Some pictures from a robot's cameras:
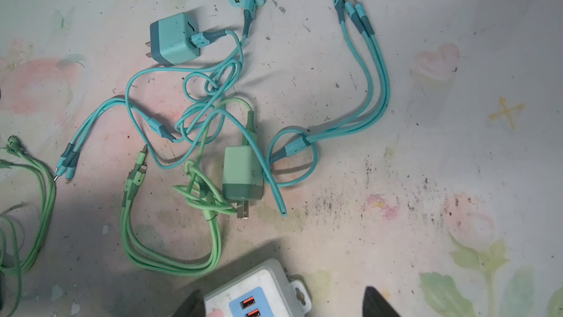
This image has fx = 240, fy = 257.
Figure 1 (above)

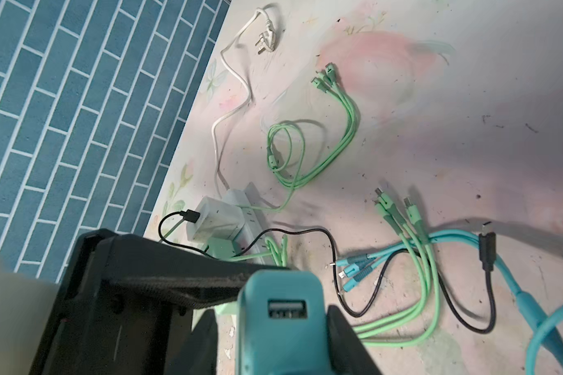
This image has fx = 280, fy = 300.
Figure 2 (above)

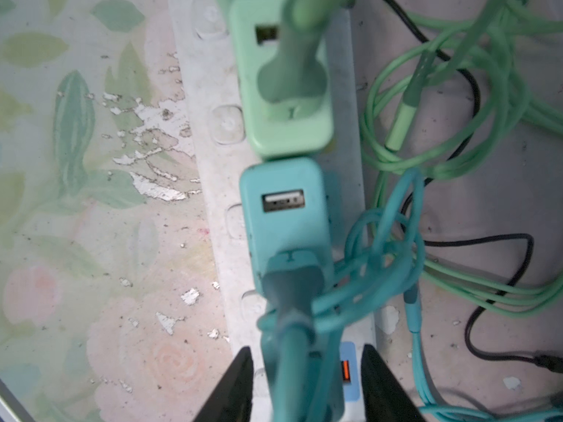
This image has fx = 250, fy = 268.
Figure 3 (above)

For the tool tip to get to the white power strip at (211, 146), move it 3.8 centimetres to the left, 6.4 centimetres up and 4.7 centimetres forward.
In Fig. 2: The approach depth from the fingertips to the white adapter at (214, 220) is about 22.0 centimetres.
